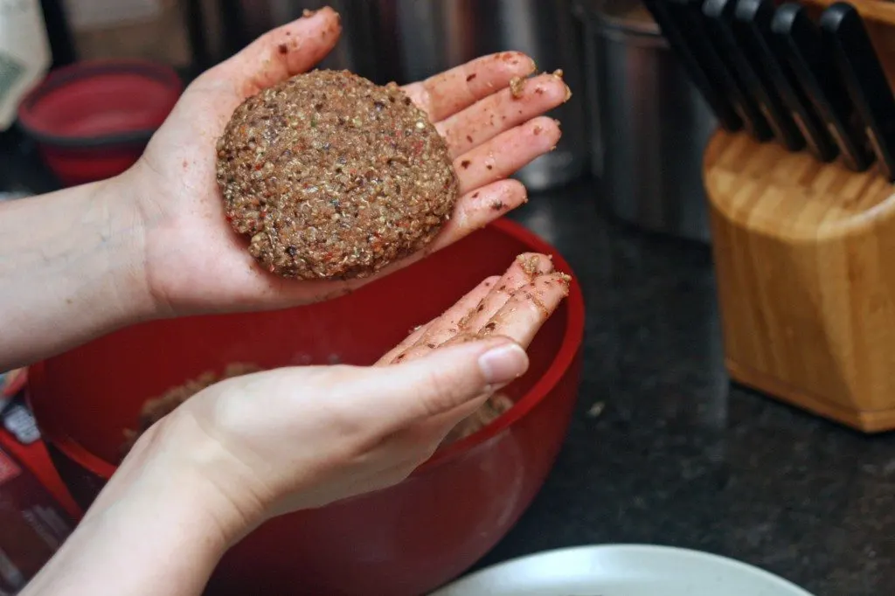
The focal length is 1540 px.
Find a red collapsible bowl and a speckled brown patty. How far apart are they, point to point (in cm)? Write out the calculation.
Red collapsible bowl: pixel (98, 115), depth ~ 88.4 cm
Speckled brown patty: pixel (334, 176), depth ~ 63.4 cm
Gap in the image plane ~ 16.3 cm
Depth gap = 88.4 - 63.4 = 25.0 cm
Distance = sqrt(gap in the image plane**2 + depth gap**2) = sqrt(16.3**2 + 25.0**2) = 29.8 cm
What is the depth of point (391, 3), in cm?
80.0
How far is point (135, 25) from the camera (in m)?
0.931
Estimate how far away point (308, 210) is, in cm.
63.0
